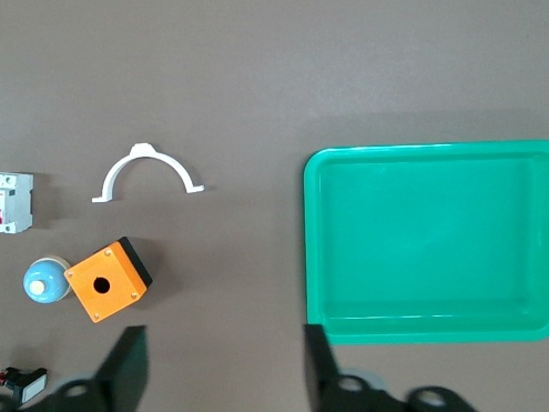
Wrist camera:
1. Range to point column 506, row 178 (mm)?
580mm.
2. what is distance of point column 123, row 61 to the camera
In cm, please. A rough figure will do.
55cm.
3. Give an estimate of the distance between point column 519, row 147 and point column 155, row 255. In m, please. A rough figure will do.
0.50m.
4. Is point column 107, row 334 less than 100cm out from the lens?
Yep.
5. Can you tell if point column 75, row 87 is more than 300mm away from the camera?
Yep.
